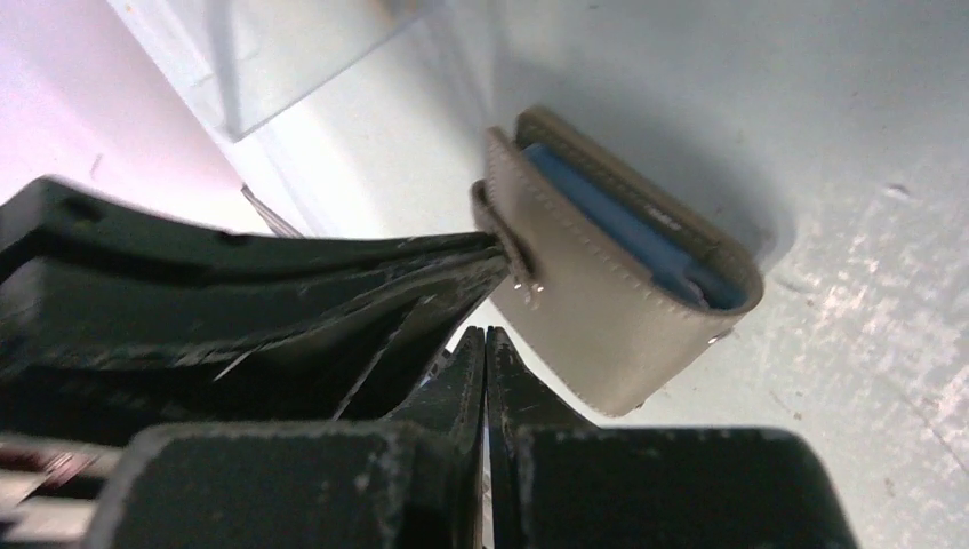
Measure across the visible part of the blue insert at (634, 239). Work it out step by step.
Real size ≈ 5.6 cm
Edges: (534, 166), (728, 308)
Size in the image = √((728 − 534)² + (308 − 166)²) = 240 px
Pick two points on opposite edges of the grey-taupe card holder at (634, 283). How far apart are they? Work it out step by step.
Real size ≈ 7.5 cm
Edges: (486, 140), (694, 358)
Size in the image = √((694 − 486)² + (358 − 140)²) = 301 px
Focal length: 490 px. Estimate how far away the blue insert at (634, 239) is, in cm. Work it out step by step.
Depth = focal length × real size / size in the image = 490 × 5.6 / 240 = 11.4 cm
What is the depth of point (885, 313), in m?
0.093
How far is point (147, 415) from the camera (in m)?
0.098
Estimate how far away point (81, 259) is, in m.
0.097
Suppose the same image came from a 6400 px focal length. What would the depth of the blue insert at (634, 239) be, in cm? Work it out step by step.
Depth = focal length × real size / size in the image = 6400 × 5.6 / 240 = 149.3 cm
